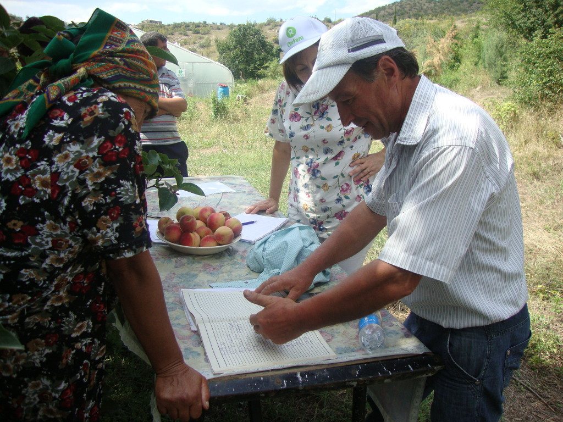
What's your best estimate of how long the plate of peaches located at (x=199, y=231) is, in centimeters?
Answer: 27.5 cm
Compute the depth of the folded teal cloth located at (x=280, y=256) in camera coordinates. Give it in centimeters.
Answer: 180.6 cm
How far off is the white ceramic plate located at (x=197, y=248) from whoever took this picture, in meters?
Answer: 1.898 m
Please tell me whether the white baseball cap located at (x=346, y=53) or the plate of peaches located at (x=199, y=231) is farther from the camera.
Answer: the plate of peaches
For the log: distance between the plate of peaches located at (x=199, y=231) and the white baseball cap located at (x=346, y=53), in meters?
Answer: 0.832 m
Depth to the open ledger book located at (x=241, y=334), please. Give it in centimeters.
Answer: 150.1 cm
